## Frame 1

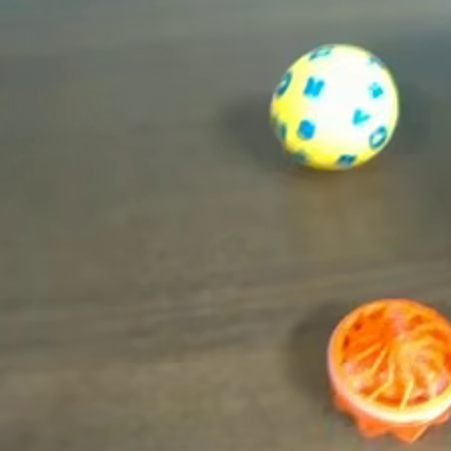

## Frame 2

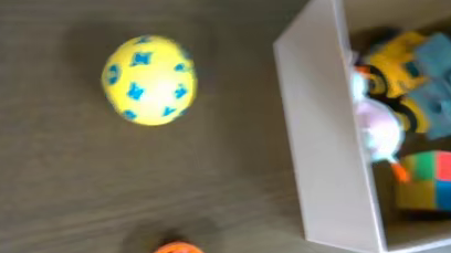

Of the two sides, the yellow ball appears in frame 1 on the right.
